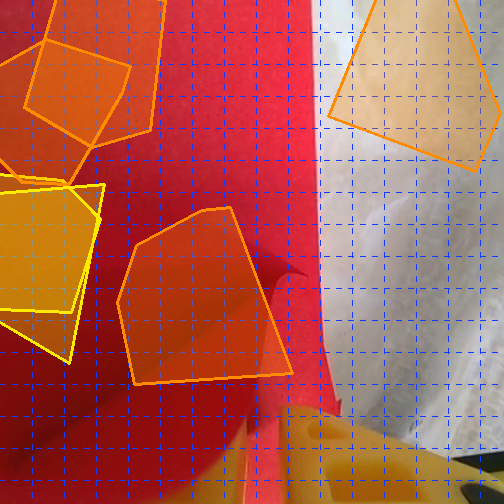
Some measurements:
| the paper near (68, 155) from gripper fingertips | 6.1cm |
